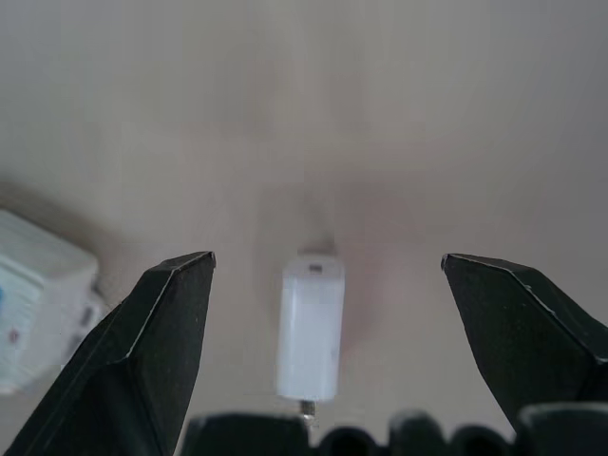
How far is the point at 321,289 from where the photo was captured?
0.141 metres

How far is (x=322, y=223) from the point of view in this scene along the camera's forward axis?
6.61 inches

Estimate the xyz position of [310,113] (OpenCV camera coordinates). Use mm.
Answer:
(5, -50, 164)

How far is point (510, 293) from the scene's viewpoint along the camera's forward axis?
74 mm

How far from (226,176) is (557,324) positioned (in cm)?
13.8

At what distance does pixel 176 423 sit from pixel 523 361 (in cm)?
6.8

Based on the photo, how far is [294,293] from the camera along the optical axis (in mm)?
141

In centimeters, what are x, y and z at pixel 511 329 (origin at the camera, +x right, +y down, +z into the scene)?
(4.3, 2.0, 7.4)

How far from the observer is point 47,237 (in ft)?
0.568

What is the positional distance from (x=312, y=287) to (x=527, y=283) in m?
0.080

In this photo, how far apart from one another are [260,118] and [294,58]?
29mm

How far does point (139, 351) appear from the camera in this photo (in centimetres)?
6.0

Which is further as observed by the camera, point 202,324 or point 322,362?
point 322,362

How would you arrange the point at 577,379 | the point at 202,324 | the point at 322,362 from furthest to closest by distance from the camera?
the point at 322,362 > the point at 202,324 > the point at 577,379

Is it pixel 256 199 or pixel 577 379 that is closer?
pixel 577 379

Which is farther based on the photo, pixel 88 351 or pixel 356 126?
pixel 356 126

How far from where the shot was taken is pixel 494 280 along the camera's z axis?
80 millimetres

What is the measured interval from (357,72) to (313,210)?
0.062 meters

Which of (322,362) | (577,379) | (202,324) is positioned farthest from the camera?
(322,362)

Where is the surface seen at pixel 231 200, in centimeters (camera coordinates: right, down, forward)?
(-3.1, -1.2, 17.1)

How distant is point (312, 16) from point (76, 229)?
148mm

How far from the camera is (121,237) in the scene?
179 millimetres

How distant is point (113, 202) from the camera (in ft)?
0.583
